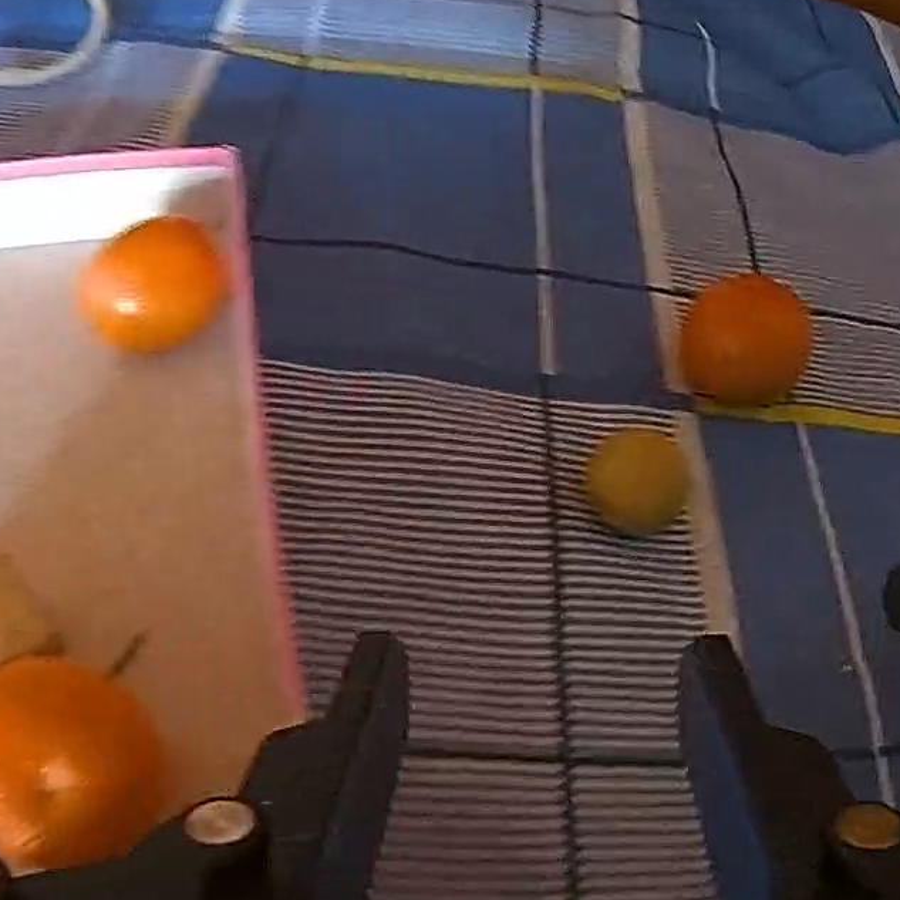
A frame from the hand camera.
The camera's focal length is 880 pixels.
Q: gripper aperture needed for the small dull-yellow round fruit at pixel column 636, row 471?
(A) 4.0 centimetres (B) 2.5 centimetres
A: (B)
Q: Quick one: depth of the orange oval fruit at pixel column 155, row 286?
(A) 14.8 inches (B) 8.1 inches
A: (B)
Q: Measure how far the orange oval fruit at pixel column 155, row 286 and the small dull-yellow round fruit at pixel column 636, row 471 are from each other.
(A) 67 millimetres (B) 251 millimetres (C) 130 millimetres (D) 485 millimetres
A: (C)
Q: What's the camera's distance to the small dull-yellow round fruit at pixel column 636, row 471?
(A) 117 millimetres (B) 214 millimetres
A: (B)
